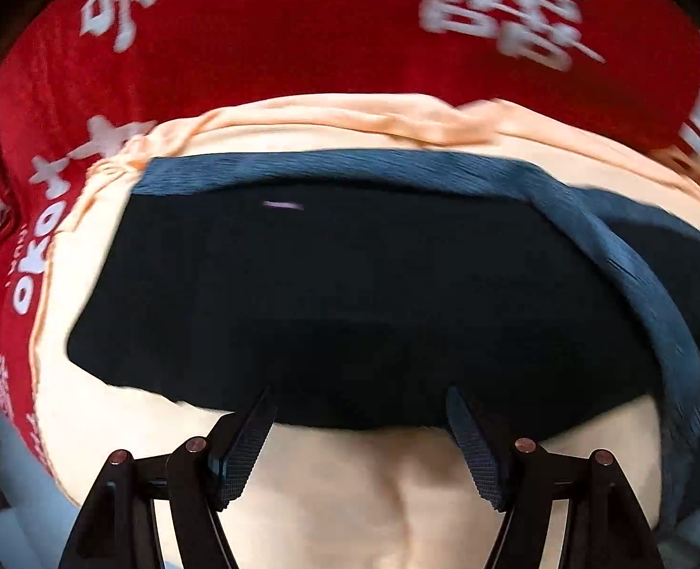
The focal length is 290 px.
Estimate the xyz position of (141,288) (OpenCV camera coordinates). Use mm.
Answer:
(-156, 0, 179)

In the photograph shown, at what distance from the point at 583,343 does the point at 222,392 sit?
0.786 feet

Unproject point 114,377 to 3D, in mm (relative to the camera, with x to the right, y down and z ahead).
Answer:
(-183, 67, 162)

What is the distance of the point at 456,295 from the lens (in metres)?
0.168

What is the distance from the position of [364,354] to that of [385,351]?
0.012m

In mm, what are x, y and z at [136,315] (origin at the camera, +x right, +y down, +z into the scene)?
(-158, 19, 172)

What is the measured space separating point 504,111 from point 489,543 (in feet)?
1.133

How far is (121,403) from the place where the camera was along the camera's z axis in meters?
0.174

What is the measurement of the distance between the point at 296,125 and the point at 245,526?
1.075 feet

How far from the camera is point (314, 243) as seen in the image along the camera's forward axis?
182mm

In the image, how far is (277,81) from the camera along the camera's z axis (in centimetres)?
20.9

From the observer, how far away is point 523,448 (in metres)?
0.065

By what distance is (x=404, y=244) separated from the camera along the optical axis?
0.182 meters

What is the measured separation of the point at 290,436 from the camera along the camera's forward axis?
158 mm

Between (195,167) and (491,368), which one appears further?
(195,167)

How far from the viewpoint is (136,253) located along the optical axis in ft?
0.624

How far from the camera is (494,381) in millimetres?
151

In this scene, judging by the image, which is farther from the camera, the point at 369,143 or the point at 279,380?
the point at 369,143

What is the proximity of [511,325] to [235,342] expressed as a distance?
16.8 centimetres

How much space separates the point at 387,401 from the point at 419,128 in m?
0.212
